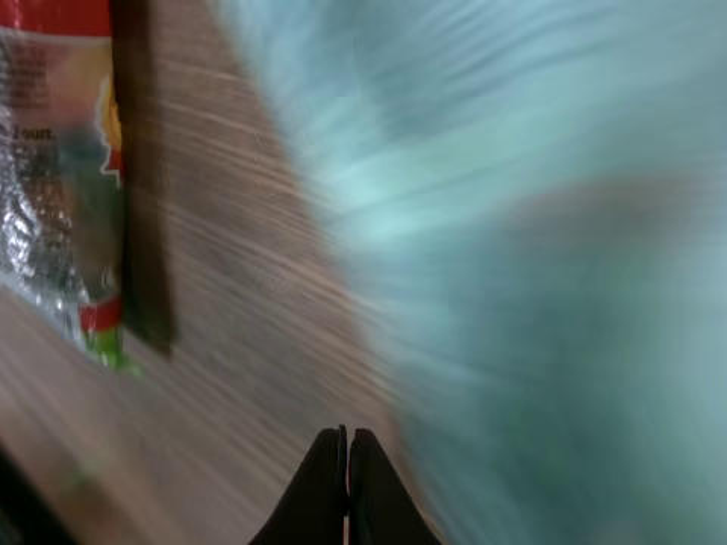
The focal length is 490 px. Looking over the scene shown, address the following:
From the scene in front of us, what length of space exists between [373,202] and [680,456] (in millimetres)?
60

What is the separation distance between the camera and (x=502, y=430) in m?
0.086

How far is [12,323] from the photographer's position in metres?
0.229

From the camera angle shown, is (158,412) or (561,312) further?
(158,412)

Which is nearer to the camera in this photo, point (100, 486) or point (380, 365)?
point (380, 365)

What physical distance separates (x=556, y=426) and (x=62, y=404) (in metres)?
0.229

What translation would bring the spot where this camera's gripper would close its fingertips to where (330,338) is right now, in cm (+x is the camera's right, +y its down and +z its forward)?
(-0.3, -2.1, 0.9)

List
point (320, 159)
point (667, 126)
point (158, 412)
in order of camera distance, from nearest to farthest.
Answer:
point (667, 126) → point (320, 159) → point (158, 412)

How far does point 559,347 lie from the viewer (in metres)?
0.075

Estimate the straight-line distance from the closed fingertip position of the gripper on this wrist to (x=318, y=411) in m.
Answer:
0.021

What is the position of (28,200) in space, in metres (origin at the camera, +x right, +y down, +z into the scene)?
(-0.080, -0.017, 0.114)

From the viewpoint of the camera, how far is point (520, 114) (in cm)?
6.7

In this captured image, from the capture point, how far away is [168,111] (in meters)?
0.109

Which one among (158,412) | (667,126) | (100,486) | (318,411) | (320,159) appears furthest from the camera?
(100,486)

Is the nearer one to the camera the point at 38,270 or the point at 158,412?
the point at 38,270

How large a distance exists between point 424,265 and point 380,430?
0.041 m

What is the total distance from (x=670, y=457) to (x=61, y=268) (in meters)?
0.135

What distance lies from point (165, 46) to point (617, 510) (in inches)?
4.79

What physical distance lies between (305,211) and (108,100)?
0.194 ft

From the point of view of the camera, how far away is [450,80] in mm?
71

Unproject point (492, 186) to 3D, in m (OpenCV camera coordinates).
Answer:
(0.019, -0.013, 0.073)

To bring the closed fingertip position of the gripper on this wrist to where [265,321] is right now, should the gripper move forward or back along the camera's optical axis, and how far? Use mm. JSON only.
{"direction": "forward", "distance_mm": 19}

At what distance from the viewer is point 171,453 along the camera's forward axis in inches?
6.73

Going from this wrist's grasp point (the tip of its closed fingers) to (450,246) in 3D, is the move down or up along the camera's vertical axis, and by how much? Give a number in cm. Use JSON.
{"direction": "up", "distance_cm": 3.9}

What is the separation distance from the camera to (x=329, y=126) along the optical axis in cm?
8.6

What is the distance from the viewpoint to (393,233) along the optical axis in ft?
0.280

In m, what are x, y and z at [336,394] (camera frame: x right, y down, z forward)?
(-0.006, 0.027, 0.109)
